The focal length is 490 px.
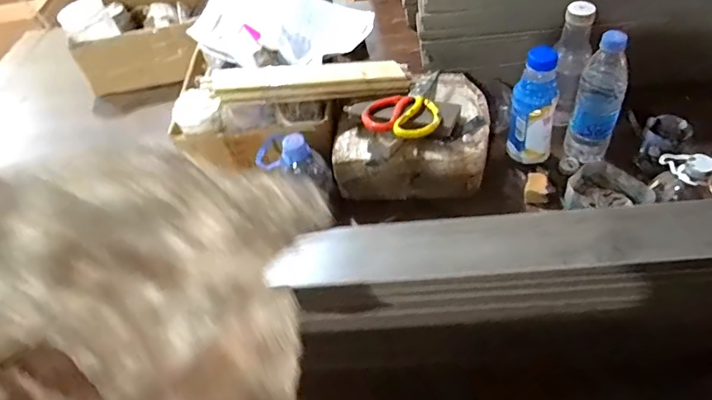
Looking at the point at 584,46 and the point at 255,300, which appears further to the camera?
the point at 584,46

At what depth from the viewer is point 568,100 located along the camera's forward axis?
30.30 inches

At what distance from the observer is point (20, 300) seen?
0.179 meters

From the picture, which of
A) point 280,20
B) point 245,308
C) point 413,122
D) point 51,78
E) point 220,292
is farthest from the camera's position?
point 51,78

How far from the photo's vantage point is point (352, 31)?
0.839m

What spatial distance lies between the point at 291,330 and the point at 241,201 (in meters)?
0.117

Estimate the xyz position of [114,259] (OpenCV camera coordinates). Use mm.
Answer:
(-92, 22, 195)

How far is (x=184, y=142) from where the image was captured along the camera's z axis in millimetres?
736

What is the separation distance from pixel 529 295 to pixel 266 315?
0.874 feet

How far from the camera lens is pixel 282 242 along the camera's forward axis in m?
0.229

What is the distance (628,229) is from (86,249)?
1.375ft

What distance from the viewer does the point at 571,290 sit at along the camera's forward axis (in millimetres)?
454

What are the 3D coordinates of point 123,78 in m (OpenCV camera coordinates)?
(-0.456, -0.241, 0.972)

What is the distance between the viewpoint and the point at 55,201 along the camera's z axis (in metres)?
0.184

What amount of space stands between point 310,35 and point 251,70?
0.466 feet

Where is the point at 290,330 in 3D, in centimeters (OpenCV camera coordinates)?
(-4.0, 8.0, 31.5)

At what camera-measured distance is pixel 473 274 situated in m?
0.448

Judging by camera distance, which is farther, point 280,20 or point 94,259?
point 280,20

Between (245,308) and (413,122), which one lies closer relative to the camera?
(245,308)

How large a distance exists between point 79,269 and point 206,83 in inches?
21.64

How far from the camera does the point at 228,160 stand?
0.751 metres

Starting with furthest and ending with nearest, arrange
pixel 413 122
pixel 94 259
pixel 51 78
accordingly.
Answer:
pixel 51 78 → pixel 413 122 → pixel 94 259

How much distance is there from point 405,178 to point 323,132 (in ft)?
0.456
